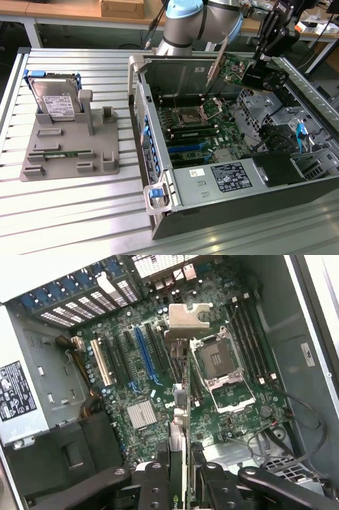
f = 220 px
How long would a straight line from pixel (145, 353) to the gpu located at (184, 413) be? Tell me briefly. About 0.255 m, straight-line.
Which one is more in the foreground, pixel (311, 400) or the gpu located at (184, 413)? Tell me briefly. It's the gpu located at (184, 413).
Which is closer: pixel (237, 284), pixel (181, 460)? Tell me briefly. Going with pixel (181, 460).
Please tell me the depth of pixel (331, 467) as seen from the camera. Tell me briefly. Roughly 0.304 m from the viewpoint.
